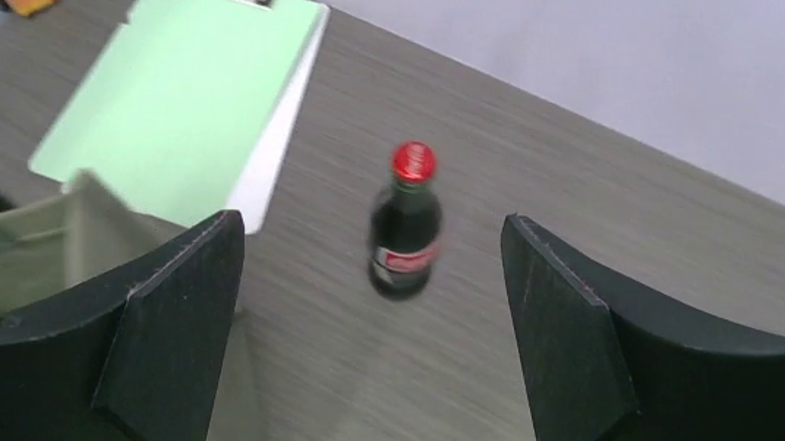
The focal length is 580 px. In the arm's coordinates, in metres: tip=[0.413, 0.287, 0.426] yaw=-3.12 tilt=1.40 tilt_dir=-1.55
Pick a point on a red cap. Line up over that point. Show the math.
Red cap: pixel (413, 158)
Spot straight below the gripper: (373, 412)
Offset right in the image ≈ 0.022 m
Offset up in the image ≈ 0.113 m
Image right, in the arm's axes = (cos(yaw), sin(yaw)) = (cos(-3.12), sin(-3.12)) = (-1.000, -0.022)
Image up, in the arm's axes = (-sin(yaw), cos(yaw)) = (0.022, -1.000)
Move = offset right * image right + offset up * image up = 0.022 * (-1.000, -0.022) + 0.113 * (0.022, -1.000) = (-0.020, -0.113) m
Goal = tip + move = (0.413, 0.287) + (-0.020, -0.113) = (0.393, 0.174) m
Distance to move = sqrt((-0.020)^2 + (-0.113)^2) = 0.115 m
Already lined up (within 0.02 m)? 0.115 >= 0.02, so no
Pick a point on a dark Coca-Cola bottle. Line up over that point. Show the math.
Dark Coca-Cola bottle: pixel (406, 211)
Spot straight below the gripper: (373, 412)
Offset right in the image ≈ 0.020 m
Offset up in the image ≈ 0.102 m
Image right, in the arm's axes = (cos(yaw), sin(yaw)) = (cos(-3.12), sin(-3.12)) = (-1.000, -0.022)
Image up, in the arm's axes = (-sin(yaw), cos(yaw)) = (0.022, -1.000)
Move = offset right * image right + offset up * image up = 0.020 * (-1.000, -0.022) + 0.102 * (0.022, -1.000) = (-0.018, -0.102) m
Goal = tip + move = (0.413, 0.287) + (-0.018, -0.102) = (0.395, 0.185) m
Distance to move = sqrt((-0.018)^2 + (-0.102)^2) = 0.104 m
Already lined up (within 0.02 m)? 0.104 >= 0.02, so no
